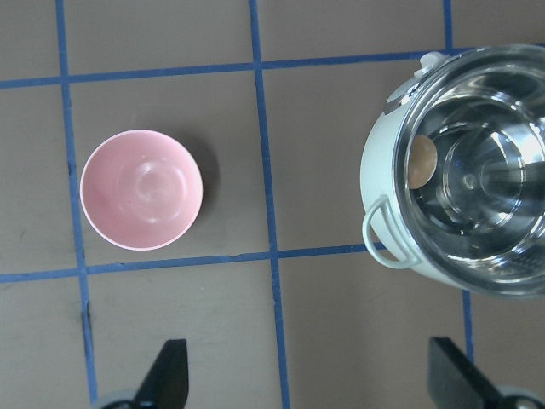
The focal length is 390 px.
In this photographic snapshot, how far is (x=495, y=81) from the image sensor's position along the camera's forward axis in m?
0.41

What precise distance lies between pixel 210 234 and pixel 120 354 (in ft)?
0.61

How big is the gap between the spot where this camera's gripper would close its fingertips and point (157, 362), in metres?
0.06

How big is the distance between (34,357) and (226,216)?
0.30 metres

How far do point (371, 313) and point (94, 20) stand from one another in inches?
19.91

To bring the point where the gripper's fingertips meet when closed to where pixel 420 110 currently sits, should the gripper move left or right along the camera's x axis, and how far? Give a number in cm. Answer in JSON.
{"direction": "right", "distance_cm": 12.6}

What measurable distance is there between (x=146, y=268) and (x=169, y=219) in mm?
72

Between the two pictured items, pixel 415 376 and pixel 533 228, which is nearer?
pixel 533 228

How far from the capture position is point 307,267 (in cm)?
49.7

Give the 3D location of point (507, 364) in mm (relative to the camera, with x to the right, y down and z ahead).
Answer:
(298, 207, 505)

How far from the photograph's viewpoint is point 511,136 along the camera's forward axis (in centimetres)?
45.3

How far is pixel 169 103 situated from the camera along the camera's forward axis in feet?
1.61

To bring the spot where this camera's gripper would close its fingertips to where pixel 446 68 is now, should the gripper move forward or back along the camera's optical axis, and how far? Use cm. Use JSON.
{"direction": "forward", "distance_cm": 21.5}

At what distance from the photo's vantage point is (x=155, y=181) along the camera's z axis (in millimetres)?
485

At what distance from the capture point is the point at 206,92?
49.2 cm

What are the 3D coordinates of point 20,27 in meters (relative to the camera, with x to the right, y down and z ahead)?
(-0.318, -0.219, 0.486)

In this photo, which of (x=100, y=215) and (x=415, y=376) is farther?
(x=415, y=376)

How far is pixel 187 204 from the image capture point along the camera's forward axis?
47.3 cm

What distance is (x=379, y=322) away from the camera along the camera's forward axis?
500 millimetres

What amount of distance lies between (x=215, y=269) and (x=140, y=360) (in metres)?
0.15

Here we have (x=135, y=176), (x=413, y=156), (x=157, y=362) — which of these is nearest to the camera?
(x=157, y=362)

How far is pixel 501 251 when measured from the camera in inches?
17.38

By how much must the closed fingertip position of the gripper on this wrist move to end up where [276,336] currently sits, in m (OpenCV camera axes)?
(-0.012, 0.109, 0.337)

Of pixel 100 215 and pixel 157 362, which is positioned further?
pixel 100 215

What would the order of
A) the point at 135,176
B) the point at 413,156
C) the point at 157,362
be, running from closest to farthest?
the point at 157,362 → the point at 413,156 → the point at 135,176

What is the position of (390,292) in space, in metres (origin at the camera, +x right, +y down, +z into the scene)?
(0.145, 0.113, 0.500)

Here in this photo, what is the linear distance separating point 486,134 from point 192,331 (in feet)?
1.40
